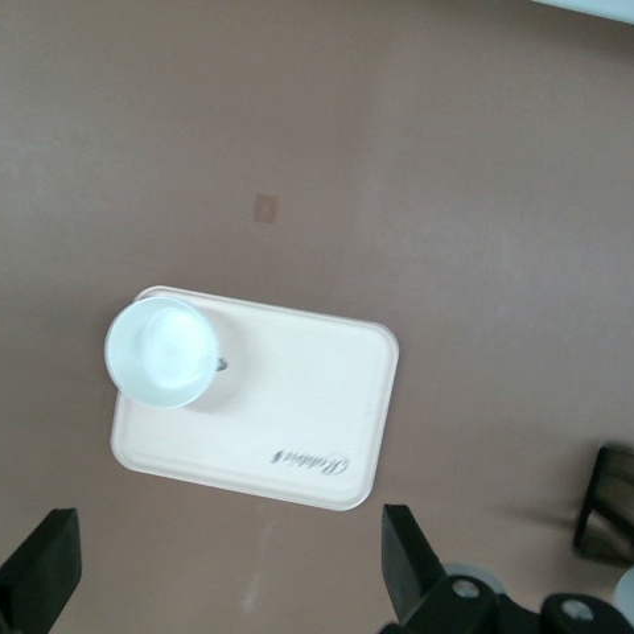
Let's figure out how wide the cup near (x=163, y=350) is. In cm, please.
~12.2 cm.
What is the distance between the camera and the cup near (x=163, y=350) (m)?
~0.575 m.
